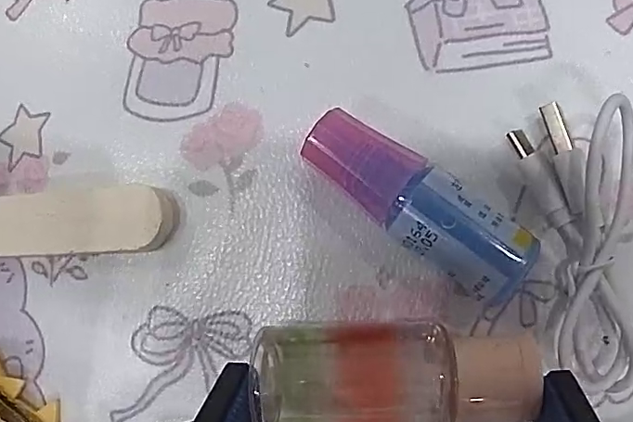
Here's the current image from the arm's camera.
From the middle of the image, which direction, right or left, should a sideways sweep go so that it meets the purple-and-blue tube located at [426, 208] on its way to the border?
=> Right
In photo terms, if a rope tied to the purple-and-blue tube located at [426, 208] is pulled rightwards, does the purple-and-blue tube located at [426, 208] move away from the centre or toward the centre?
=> Away from the centre
